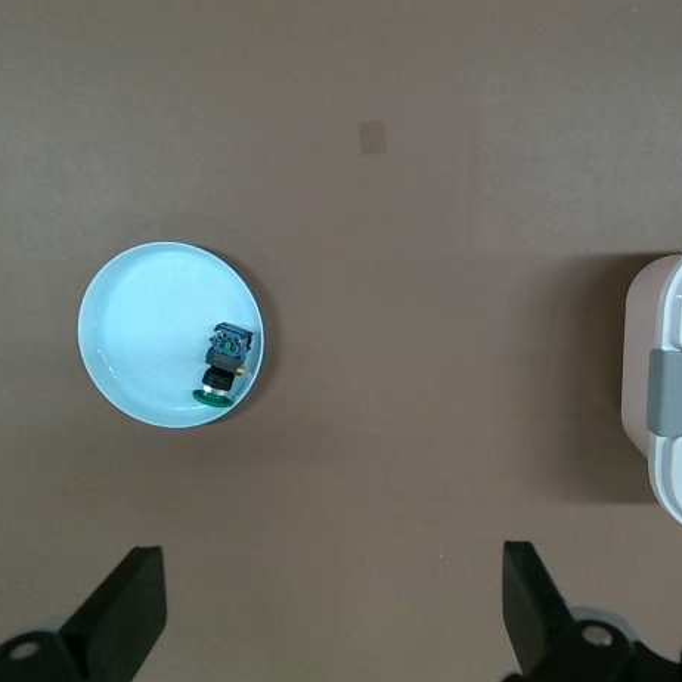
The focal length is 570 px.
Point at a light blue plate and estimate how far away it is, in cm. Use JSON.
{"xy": [154, 304], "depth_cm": 57.3}
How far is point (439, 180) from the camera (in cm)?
54.9
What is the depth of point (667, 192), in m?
0.543
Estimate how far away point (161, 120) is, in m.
0.548
